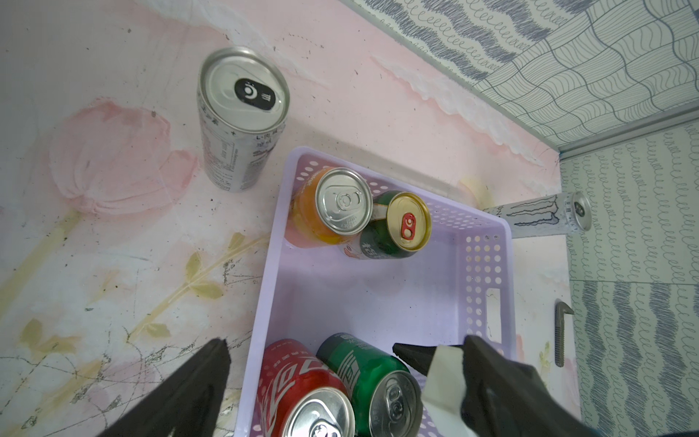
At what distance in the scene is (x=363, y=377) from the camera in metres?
0.20

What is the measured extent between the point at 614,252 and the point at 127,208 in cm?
93.9

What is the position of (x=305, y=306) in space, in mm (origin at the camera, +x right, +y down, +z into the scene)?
(-46, 103, 291)

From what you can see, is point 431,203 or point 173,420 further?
point 431,203

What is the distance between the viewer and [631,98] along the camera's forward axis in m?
0.53

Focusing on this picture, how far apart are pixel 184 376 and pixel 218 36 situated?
1.152 ft

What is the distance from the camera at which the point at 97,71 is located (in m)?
0.24

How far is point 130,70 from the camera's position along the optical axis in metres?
0.25

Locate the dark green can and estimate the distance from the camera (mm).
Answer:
[397, 227], 232 mm

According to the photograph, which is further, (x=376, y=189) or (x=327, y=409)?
(x=376, y=189)

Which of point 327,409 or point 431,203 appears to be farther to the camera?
point 431,203

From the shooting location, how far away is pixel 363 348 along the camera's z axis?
0.24 m

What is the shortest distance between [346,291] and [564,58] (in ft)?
1.91

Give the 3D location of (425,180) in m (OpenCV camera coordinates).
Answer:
(0.138, -0.052, 0.421)

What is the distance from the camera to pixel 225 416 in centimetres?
24.0

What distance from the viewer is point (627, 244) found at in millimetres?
579

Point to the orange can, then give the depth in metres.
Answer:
[333, 204], 0.203 metres

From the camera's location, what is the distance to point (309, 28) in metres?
0.36

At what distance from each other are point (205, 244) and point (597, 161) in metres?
0.94
